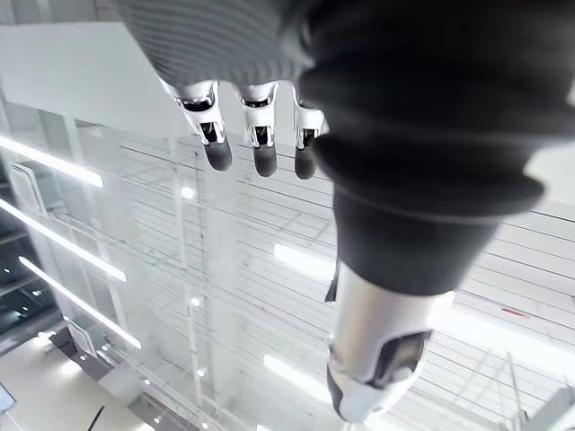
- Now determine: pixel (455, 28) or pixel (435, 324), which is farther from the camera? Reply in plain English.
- That's pixel (435, 324).
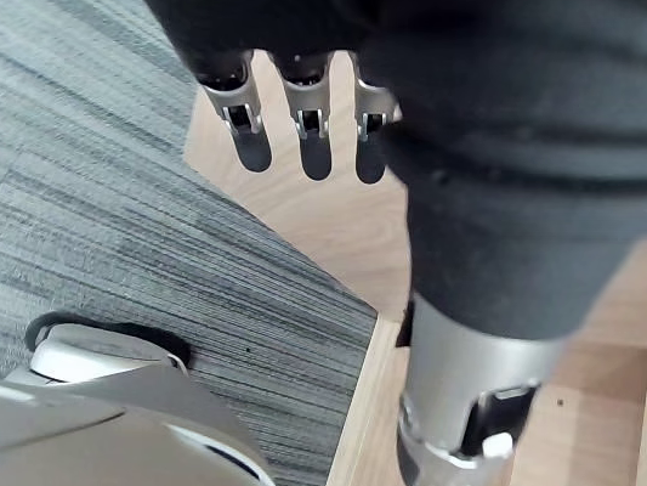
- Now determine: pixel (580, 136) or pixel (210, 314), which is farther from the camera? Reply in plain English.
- That's pixel (210, 314).
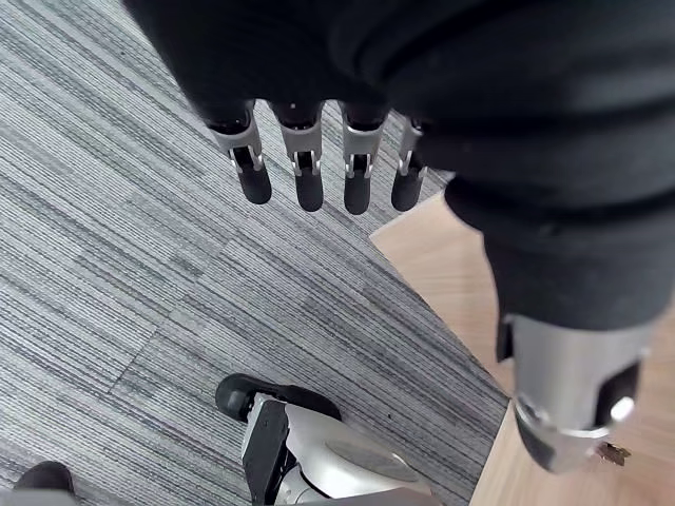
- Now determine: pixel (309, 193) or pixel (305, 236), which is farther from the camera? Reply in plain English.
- That's pixel (305, 236).
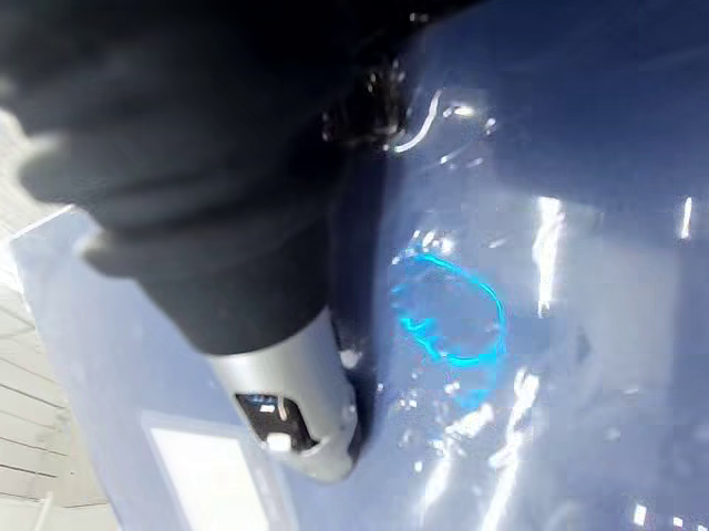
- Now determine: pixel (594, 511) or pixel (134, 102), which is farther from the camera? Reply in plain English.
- That's pixel (594, 511).
